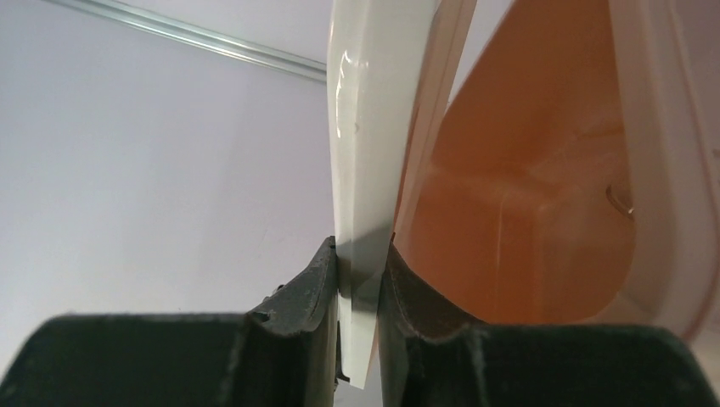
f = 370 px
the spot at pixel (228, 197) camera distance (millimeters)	679
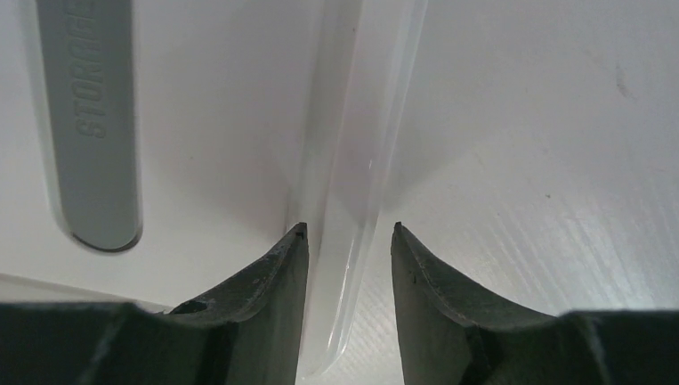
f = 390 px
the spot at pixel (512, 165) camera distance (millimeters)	146
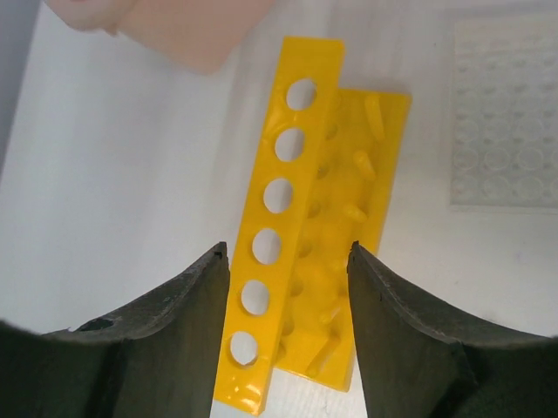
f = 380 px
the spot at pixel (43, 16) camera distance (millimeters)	441
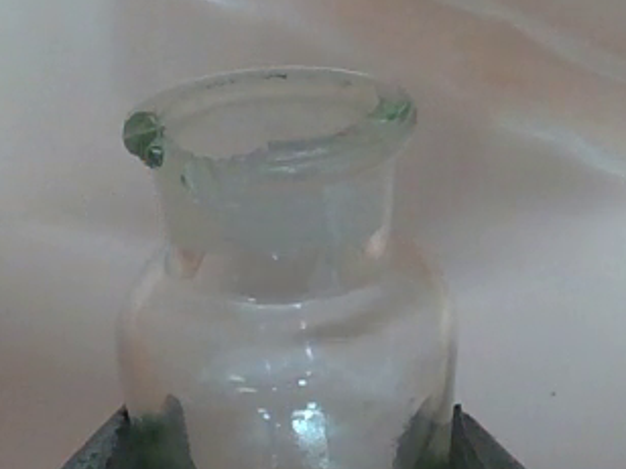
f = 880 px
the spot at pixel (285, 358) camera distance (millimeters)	123
